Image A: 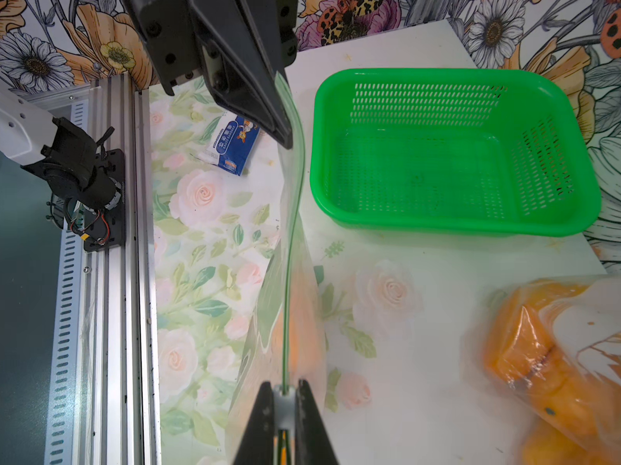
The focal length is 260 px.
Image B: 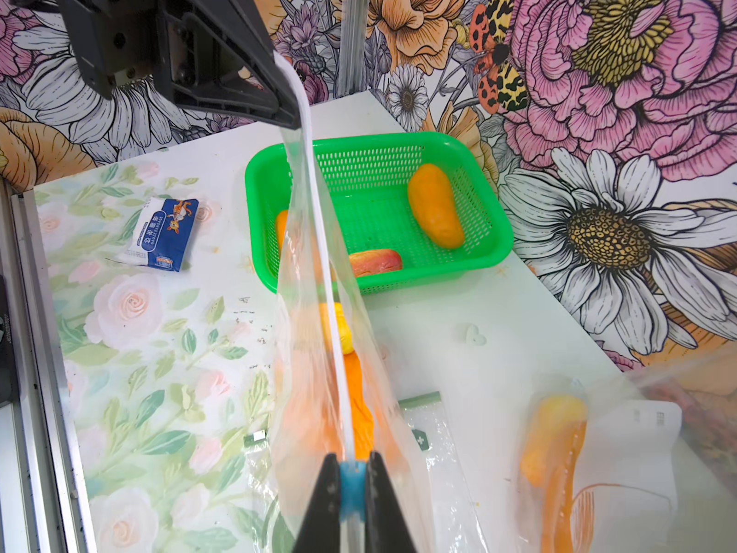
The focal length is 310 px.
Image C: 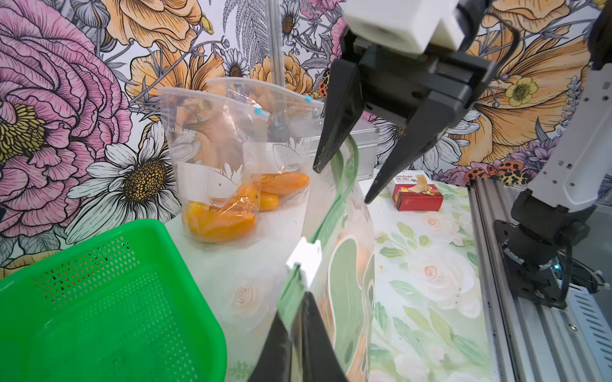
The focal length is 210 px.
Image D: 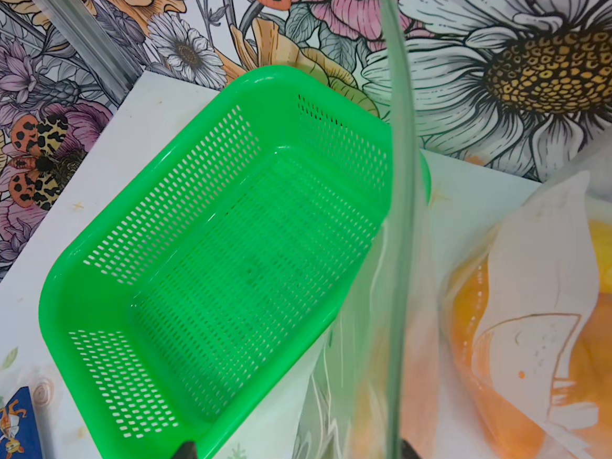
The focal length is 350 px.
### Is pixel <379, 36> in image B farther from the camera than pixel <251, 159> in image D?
yes

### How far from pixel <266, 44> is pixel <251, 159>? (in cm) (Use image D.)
12.1 centimetres

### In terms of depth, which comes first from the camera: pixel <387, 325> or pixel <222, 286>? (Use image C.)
pixel <387, 325>

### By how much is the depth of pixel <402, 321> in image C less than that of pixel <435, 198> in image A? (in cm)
11.6 centimetres

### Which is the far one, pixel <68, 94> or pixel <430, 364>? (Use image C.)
pixel <68, 94>

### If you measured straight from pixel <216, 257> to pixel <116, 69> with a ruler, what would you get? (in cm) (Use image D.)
37.7 centimetres

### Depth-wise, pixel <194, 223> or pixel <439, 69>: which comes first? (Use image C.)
pixel <439, 69>

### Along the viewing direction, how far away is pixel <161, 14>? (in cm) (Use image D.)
45.1 centimetres

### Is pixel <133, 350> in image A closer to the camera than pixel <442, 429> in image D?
no

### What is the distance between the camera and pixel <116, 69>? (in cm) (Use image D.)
58.4 centimetres

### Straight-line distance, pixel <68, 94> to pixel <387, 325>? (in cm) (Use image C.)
65.8 centimetres

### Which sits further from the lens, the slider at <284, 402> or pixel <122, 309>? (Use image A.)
pixel <122, 309>

